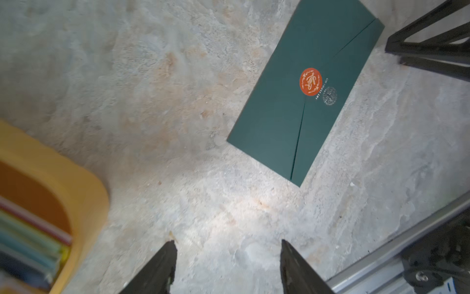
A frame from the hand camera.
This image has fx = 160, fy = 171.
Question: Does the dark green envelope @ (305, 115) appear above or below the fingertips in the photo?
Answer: above

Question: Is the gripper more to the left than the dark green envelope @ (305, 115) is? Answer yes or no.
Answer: yes

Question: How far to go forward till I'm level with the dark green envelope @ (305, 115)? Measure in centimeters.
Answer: ~13.8 cm

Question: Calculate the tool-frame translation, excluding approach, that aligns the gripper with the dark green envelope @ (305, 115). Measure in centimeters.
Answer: 9.4 cm to the right and 3.6 cm up

